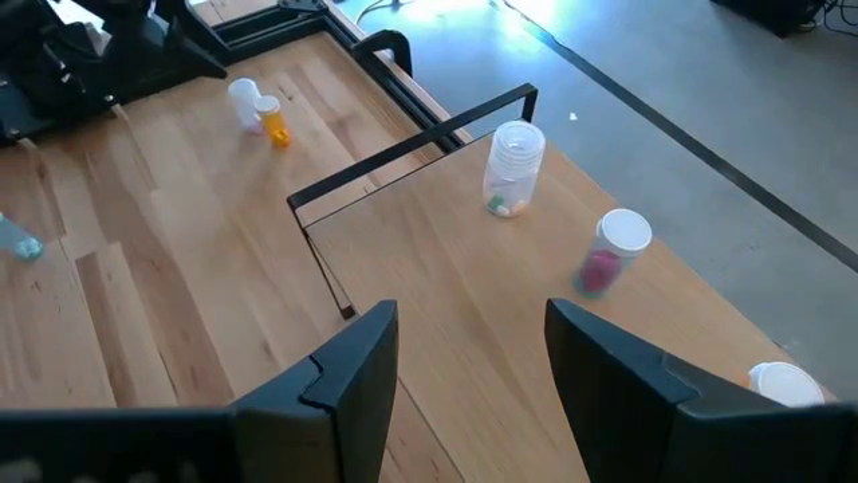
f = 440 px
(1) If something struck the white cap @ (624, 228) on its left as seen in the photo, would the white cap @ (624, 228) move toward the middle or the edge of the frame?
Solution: the edge
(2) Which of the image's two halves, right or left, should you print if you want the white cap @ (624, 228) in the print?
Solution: right
